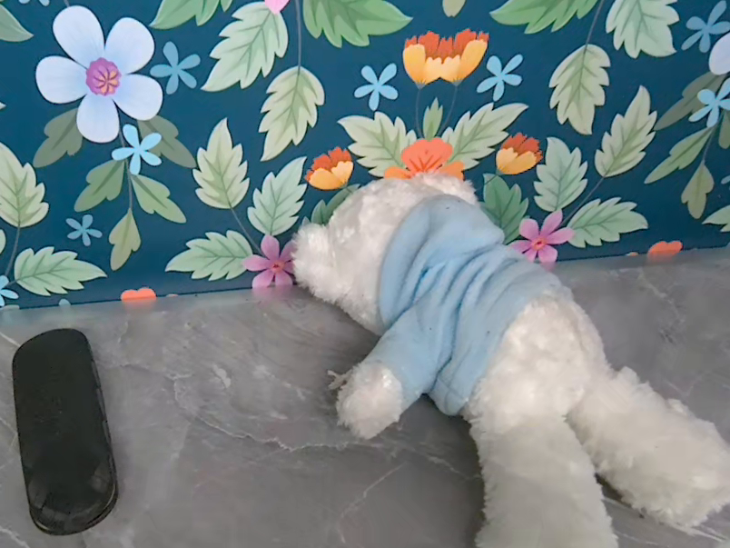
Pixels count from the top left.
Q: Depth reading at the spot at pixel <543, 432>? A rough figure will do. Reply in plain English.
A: Depth: 380 millimeters.
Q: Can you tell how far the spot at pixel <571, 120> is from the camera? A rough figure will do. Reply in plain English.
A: The camera is 535 millimeters from the spot at pixel <571, 120>.
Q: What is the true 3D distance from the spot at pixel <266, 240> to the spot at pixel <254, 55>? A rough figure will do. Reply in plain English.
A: The distance is about 143 millimeters.
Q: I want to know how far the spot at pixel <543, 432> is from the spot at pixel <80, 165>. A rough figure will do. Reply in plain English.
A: Best guess: 370 millimeters.
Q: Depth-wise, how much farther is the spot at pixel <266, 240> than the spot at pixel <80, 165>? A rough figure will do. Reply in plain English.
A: My estimate is 76 millimeters.
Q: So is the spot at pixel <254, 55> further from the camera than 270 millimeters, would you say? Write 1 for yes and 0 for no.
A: 1
